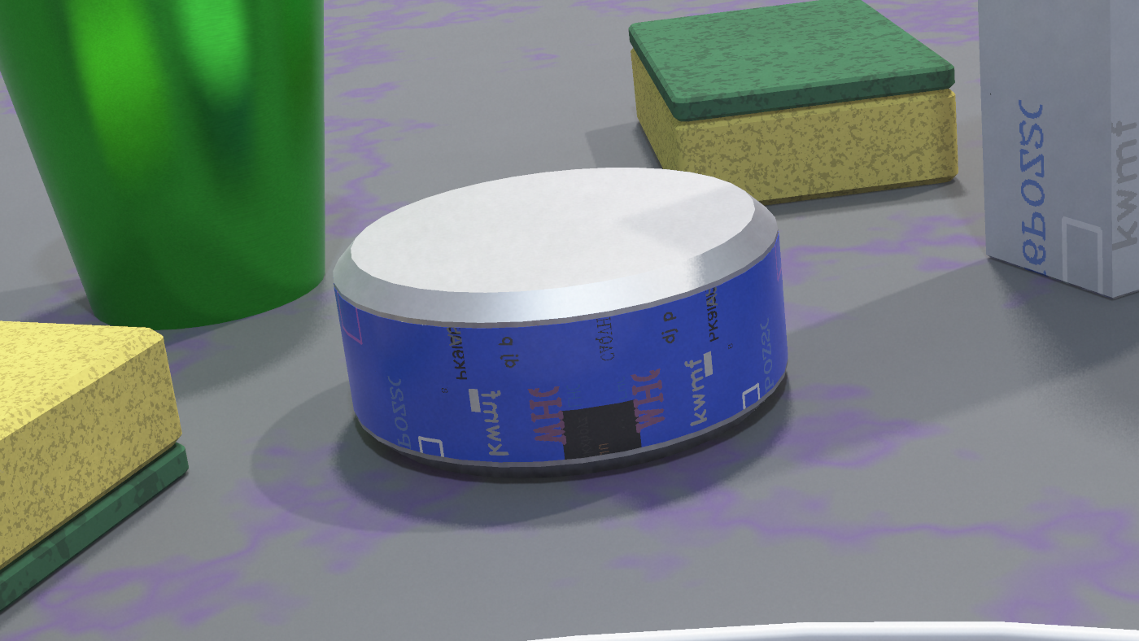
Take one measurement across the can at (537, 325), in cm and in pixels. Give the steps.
Actual size ≈ 8.2 cm
Edges: (343, 344), (784, 302)
Size in the image = sqrt((784 - 343)^2 + (344 - 302)^2) = 443 px
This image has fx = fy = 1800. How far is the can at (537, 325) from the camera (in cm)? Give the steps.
Depth = focal length * actual size / size in the image = 1800 * 8.2 / 443 = 33.3 cm
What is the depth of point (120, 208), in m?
0.405
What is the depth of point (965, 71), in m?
0.576
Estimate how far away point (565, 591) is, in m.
0.278
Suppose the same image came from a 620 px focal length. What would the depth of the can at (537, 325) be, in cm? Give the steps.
Depth = focal length * actual size / size in the image = 620 * 8.2 / 443 = 11.5 cm
